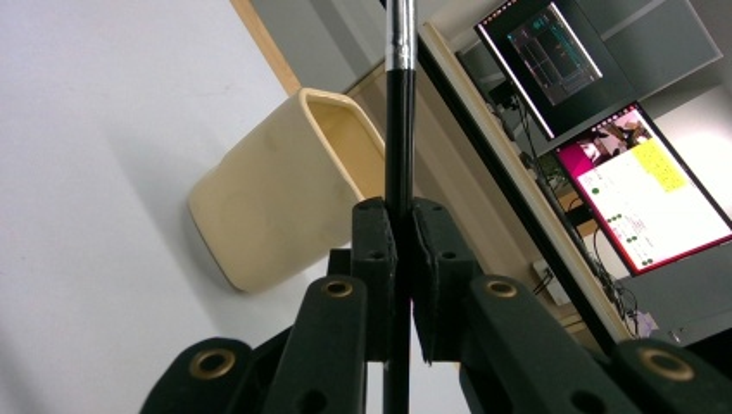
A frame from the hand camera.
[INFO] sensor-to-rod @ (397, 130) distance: 95 mm.
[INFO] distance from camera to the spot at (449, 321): 77 mm.
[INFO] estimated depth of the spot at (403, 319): 89 mm.
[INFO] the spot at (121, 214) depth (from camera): 199 mm.
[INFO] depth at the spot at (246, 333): 221 mm.
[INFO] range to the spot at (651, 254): 1404 mm.
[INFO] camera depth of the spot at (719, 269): 2231 mm.
